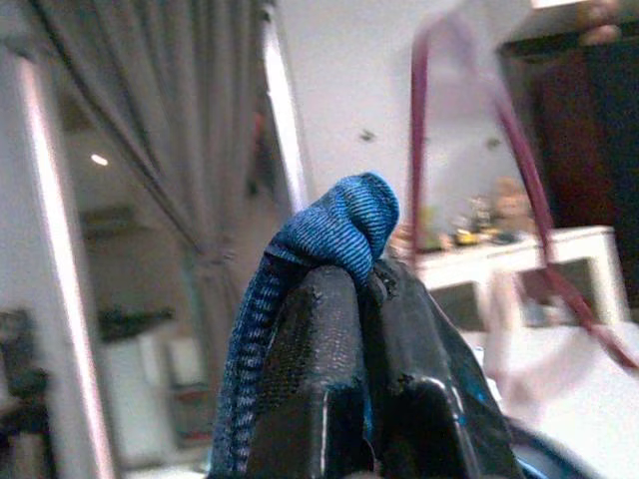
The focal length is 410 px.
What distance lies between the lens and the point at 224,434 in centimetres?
9.0

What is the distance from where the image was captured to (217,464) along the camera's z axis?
0.089m

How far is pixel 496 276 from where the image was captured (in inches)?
45.27

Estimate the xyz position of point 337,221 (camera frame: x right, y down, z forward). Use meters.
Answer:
(0.004, -0.004, 0.086)

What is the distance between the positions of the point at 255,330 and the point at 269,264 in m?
0.016

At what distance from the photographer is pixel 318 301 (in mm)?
71

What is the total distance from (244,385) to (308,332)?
0.035 meters

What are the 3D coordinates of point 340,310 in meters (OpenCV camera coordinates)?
(0.004, 0.012, 0.069)

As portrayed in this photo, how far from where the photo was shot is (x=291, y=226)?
0.299ft

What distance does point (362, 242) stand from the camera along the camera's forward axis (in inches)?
3.41

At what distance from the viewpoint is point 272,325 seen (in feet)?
0.306

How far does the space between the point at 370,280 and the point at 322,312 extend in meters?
0.022

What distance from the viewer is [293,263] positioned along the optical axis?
0.287 ft

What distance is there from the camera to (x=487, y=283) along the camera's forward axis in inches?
45.22

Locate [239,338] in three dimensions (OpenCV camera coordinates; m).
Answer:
(-0.019, 0.023, 0.094)
